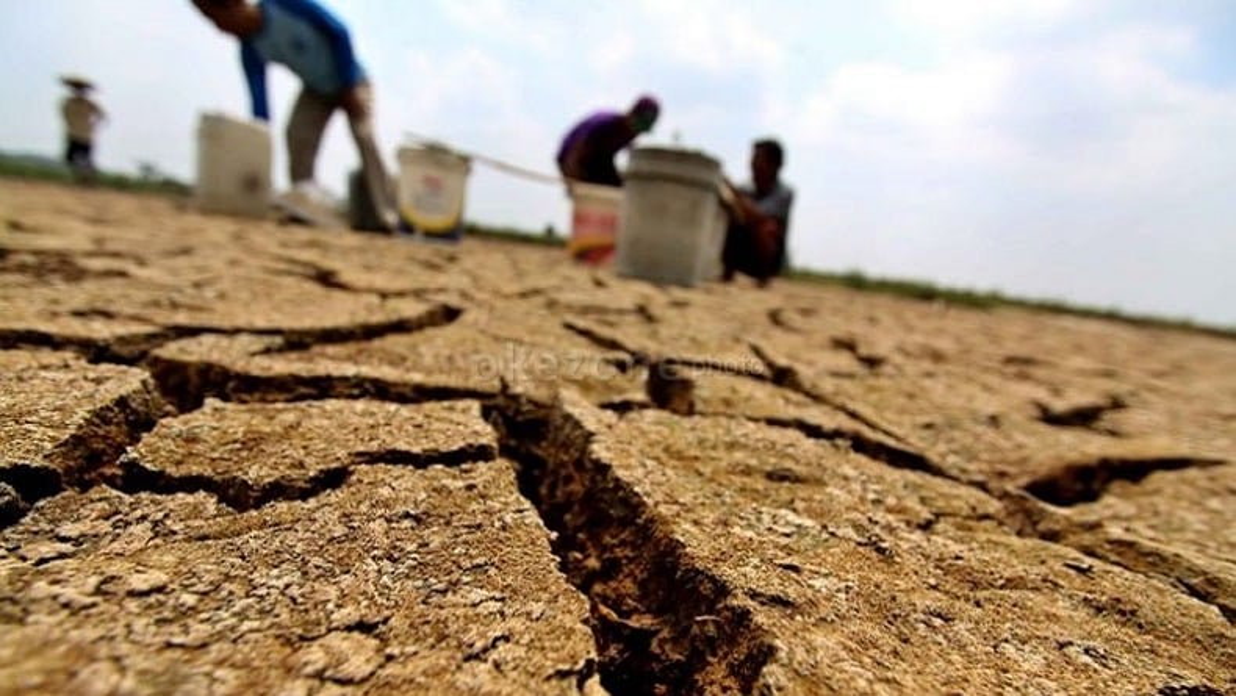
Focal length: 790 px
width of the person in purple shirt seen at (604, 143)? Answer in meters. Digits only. 0.47
